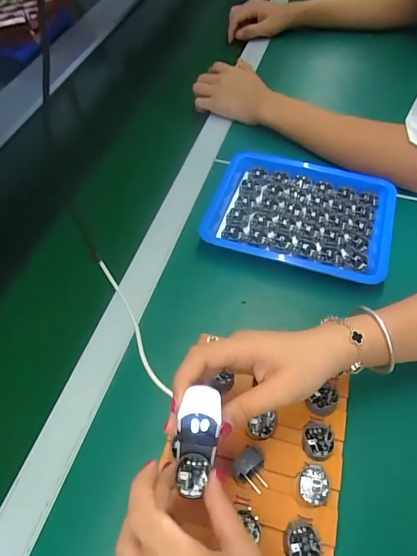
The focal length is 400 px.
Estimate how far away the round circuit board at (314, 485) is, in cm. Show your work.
Endpoints: (314, 464), (314, 507)
True size ≈ 3.5 cm
Apparent size = 507 - 464 = 43 px
Depth = focal length * true size / apparent size = 400 * 3.5 / 43 = 32.6 cm
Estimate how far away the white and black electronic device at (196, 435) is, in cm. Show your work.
Endpoints: (206, 385), (185, 497)
True size ≈ 7.9 cm
Apparent size = sqrt((206 - 185)^2 + (497 - 385)^2) = 114 px
Depth = focal length * true size / apparent size = 400 * 7.9 / 114 = 27.7 cm
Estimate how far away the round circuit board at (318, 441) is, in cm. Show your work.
Endpoints: (318, 422), (318, 460)
True size ≈ 3.3 cm
Apparent size = 460 - 422 = 38 px
Depth = focal length * true size / apparent size = 400 * 3.3 / 38 = 34.7 cm
